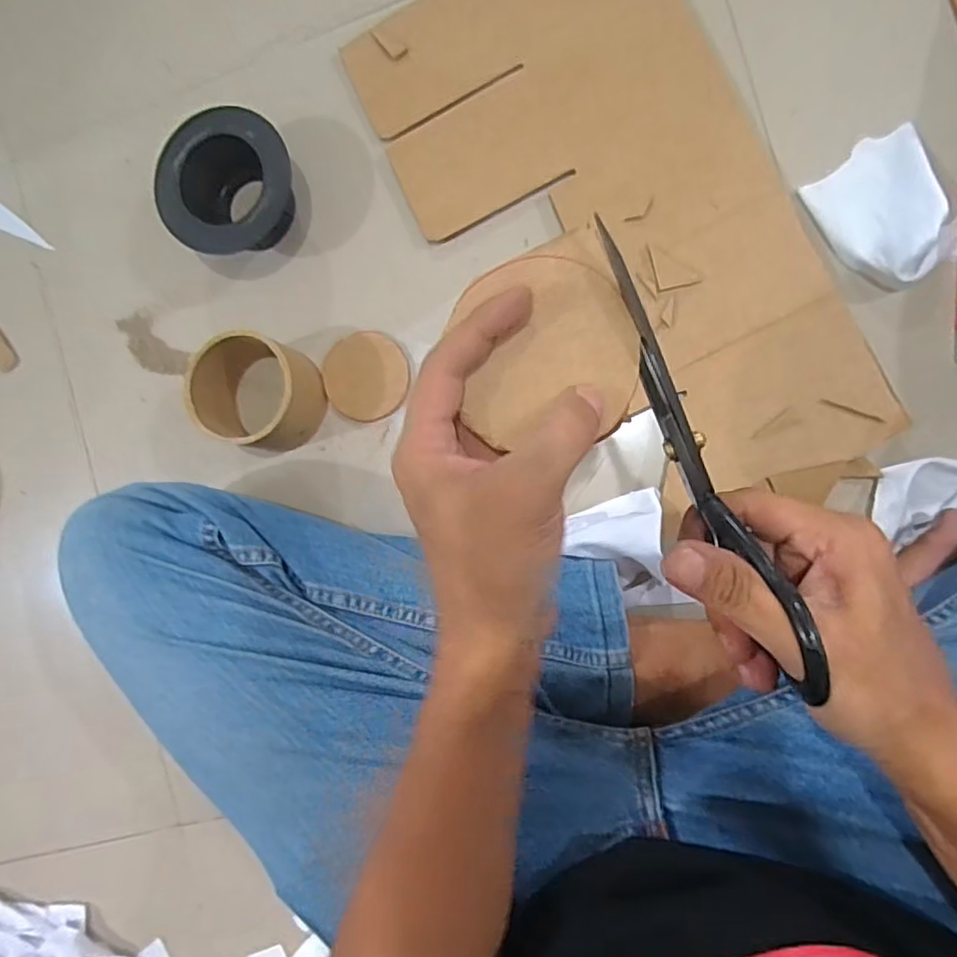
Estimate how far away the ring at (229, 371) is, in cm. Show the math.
Endpoints: (185, 391), (325, 391)
True size ~ 10.8 cm
Apparent size = 325 - 185 = 140 px
Focal length ~ 630 px
Depth = focal length * true size / apparent size = 630 * 10.8 / 140 = 48.6 cm
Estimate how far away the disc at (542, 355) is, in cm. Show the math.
Endpoints: (512, 259), (511, 450)
True size ~ 8.3 cm
Apparent size = sqrt((512 - 511)**2 + (450 - 259)**2) = 191 px
Depth = focal length * true size / apparent size = 630 * 8.3 / 191 = 27.4 cm
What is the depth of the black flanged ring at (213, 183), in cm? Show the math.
Endpoints: (224, 105), (224, 256)
True size ~ 12.0 cm
Apparent size = 256 - 105 = 151 px
Depth = focal length * true size / apparent size = 630 * 12.0 / 151 = 50.1 cm
